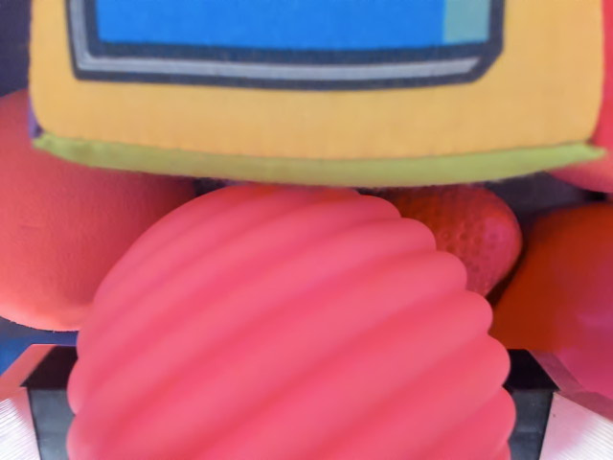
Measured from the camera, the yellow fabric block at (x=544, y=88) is 5.8 centimeters away.
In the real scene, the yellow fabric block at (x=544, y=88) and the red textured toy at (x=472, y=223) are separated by 6.0 centimeters, point to point.
